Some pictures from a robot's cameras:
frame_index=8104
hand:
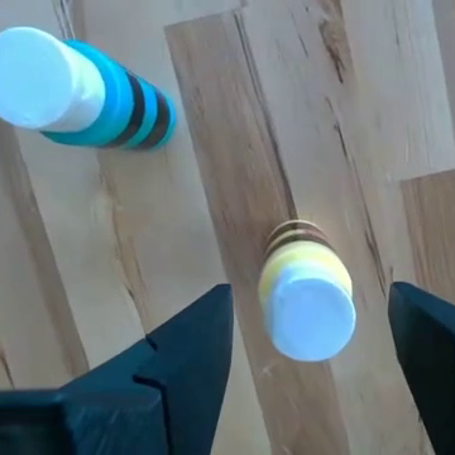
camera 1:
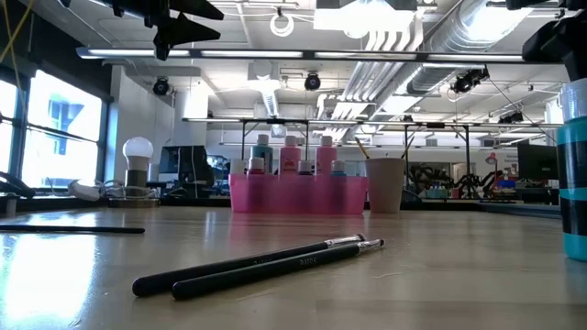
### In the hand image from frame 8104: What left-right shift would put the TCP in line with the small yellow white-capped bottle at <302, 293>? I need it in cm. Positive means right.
-0.4

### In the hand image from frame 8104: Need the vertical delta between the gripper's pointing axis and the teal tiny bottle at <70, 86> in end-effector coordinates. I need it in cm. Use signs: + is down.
-5.3

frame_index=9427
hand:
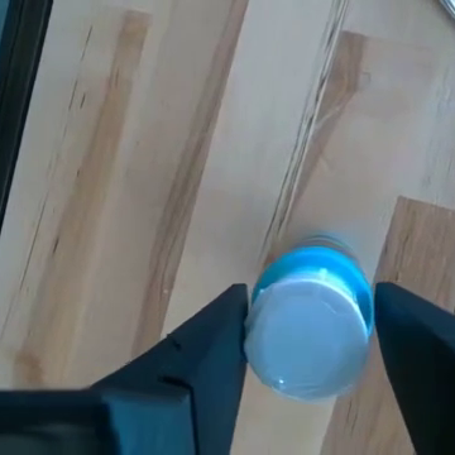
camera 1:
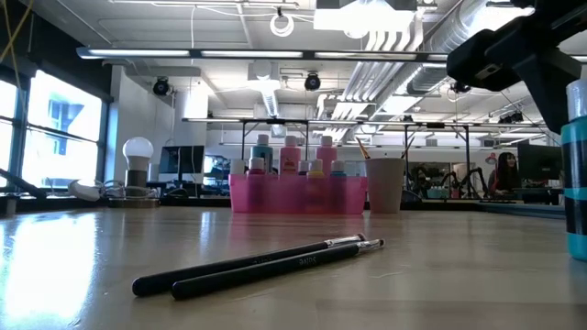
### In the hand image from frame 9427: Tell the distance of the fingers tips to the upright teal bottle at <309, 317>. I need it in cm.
2.3

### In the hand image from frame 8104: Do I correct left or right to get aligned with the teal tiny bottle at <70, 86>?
left

